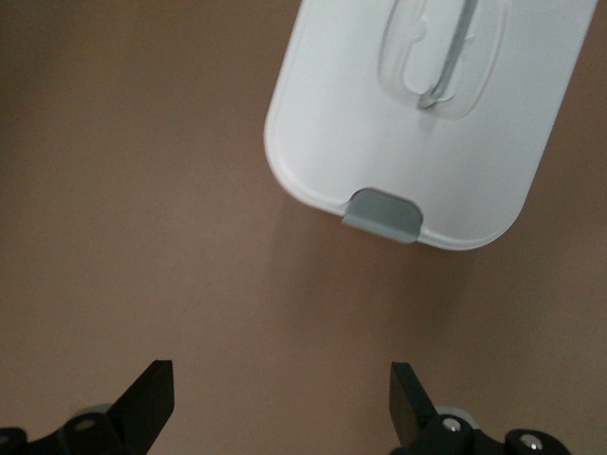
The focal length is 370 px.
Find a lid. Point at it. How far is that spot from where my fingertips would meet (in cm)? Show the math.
Where the fingertips would meet: pixel (283, 370), depth ≈ 16.4 cm
Lid: pixel (341, 142), depth ≈ 30.9 cm
Forward = object depth - fingertip depth = 30.9 - 16.4 = 14.5 cm
Right of the fingertips ≈ 4.0 cm
Down from the fingertips ≈ -13.7 cm
Straight-line distance = √(forward² + right² + down²) = √(14.5² + 4.0² + (-13.7)²) = 20.3 cm
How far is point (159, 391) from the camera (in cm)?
13.7
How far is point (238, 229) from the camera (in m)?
0.444
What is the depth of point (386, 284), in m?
0.460
